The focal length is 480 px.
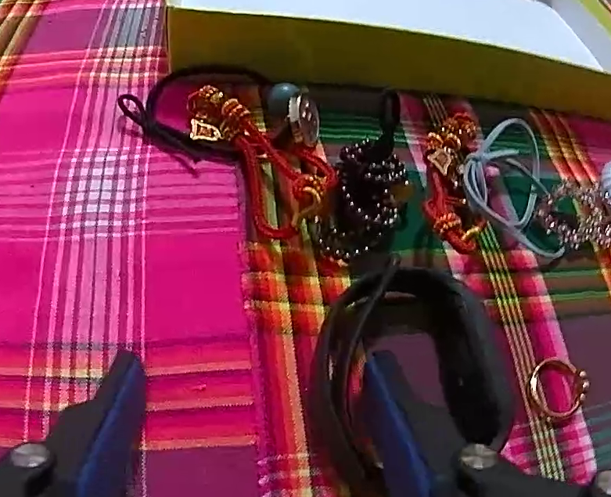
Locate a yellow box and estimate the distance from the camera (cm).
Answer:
(383, 54), 18.2 cm

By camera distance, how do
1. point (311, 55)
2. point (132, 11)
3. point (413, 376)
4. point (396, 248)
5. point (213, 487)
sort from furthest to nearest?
point (132, 11) > point (311, 55) > point (396, 248) > point (413, 376) > point (213, 487)

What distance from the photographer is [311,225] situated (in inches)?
6.02

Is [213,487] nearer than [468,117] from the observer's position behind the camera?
Yes

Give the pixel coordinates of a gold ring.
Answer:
(556, 387)

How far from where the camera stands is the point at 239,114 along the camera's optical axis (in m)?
0.160

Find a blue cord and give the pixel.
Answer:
(501, 177)

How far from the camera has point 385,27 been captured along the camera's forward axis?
6.66 inches

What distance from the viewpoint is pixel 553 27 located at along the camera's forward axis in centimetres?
28.3

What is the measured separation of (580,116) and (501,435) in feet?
0.629

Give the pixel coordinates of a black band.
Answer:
(469, 347)

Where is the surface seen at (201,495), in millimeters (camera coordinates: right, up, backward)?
(-25, -62, -107)

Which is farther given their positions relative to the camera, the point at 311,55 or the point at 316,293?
the point at 311,55

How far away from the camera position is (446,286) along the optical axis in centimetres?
13.6

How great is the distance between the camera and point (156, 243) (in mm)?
142

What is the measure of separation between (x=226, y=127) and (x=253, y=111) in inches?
0.86

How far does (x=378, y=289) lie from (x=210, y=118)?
0.085 m

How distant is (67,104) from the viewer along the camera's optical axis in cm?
16.4

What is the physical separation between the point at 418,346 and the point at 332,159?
75mm

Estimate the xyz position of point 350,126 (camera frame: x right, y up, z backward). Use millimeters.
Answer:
(18, 48, -186)

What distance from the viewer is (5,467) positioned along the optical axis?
0.066 m
